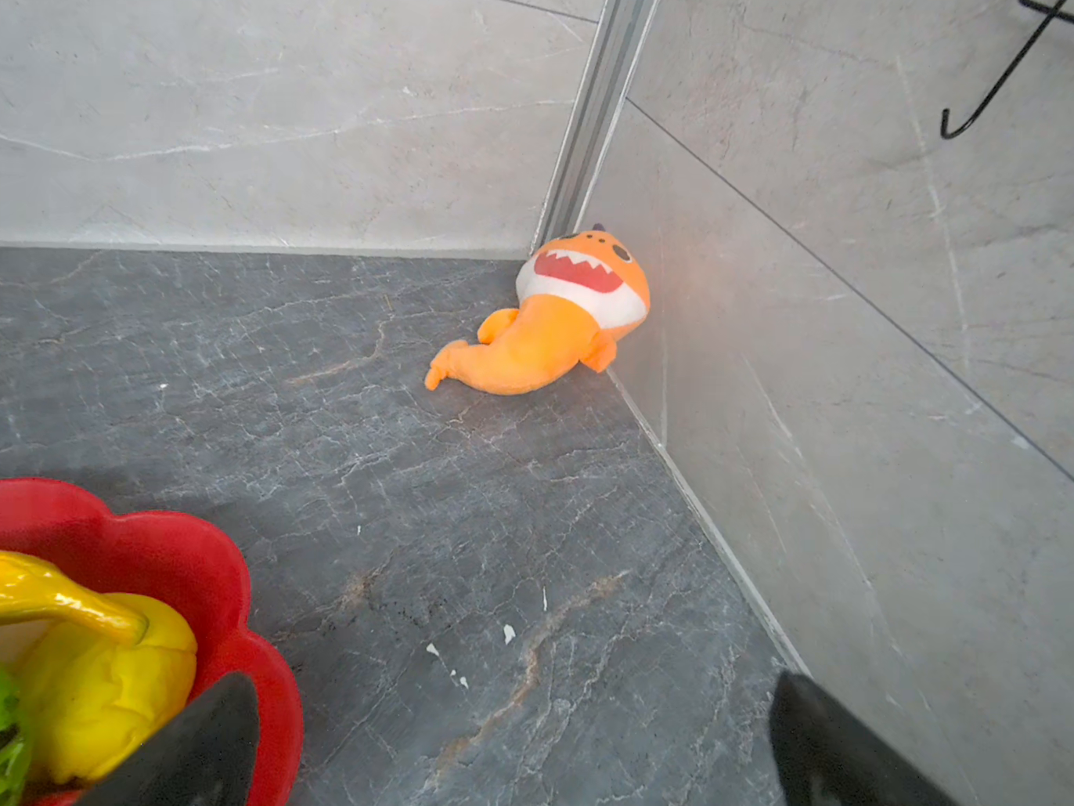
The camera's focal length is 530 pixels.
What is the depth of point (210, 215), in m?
0.489
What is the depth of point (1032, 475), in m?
0.292
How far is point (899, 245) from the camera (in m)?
0.340
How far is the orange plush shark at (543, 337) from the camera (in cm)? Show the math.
Actual span ~ 17.5 cm
Edges: (490, 393), (628, 250)
Span in the image = sqrt((628 - 490)**2 + (393 - 250)**2) = 199 px
Depth = focal length * actual span / span in the image = 530 * 17.5 / 199 = 46.6 cm
